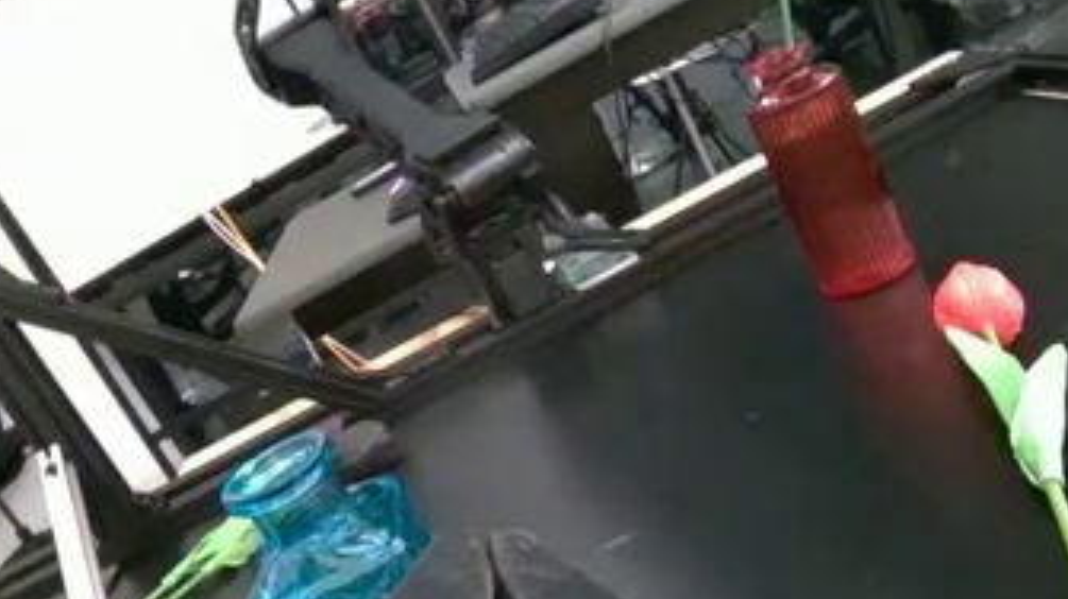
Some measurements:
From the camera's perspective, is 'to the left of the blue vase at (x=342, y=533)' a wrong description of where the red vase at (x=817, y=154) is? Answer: yes
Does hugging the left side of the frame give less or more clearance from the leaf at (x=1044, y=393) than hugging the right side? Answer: more
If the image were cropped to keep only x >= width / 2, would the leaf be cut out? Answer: no
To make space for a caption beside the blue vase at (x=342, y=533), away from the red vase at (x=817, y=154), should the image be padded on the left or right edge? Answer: left
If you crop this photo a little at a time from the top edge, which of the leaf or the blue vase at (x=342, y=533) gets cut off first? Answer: the leaf
